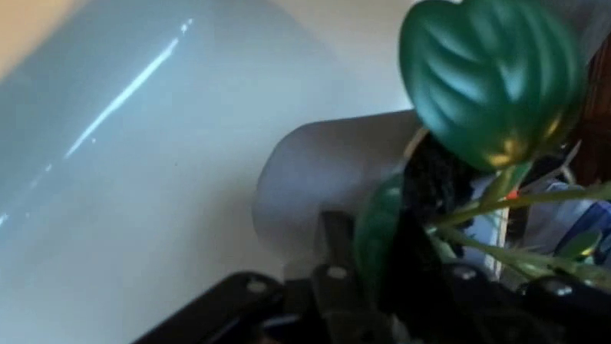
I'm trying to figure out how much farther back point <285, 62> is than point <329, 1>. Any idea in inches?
Compared with point <329, 1>, point <285, 62> is farther from the lens by 2.0 inches.
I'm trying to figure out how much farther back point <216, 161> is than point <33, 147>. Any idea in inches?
Compared with point <33, 147>, point <216, 161> is farther from the lens by 2.5 inches.
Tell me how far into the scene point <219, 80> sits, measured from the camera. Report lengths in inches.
The picture puts point <219, 80> at a depth of 15.5 inches.
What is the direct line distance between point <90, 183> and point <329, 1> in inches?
A string stretched from point <90, 183> to point <329, 1> would measure 7.7 inches.
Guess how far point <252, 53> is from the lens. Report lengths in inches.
Looking through the camera, point <252, 53> is about 15.2 inches away.
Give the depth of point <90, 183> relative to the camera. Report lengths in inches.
Point <90, 183> is at a depth of 14.5 inches.
